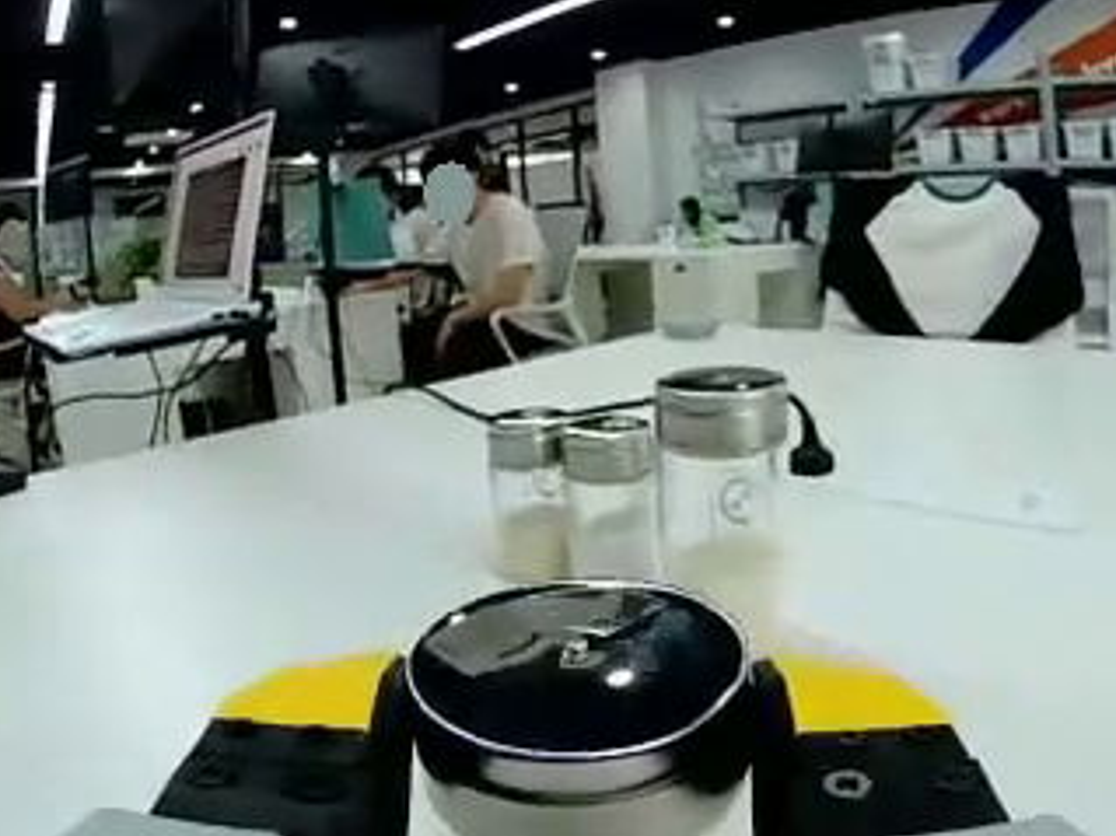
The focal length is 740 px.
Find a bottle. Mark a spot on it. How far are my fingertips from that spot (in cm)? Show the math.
Where the fingertips would meet: at (642, 631), depth ≈ 12.8 cm
Bottle: at (722, 418), depth ≈ 26.9 cm
Ahead = object depth − fingertip depth = 26.9 − 12.8 = 14.1 cm
Right of the fingertips ≈ 4.1 cm
Down from the fingertips ≈ -2.3 cm
Straight-line distance = √(ahead² + right² + down²) = √(14.1² + 4.1² + (-2.3)²) = 14.9 cm
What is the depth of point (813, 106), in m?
5.11
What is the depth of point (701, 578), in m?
0.28
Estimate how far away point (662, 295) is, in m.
3.64
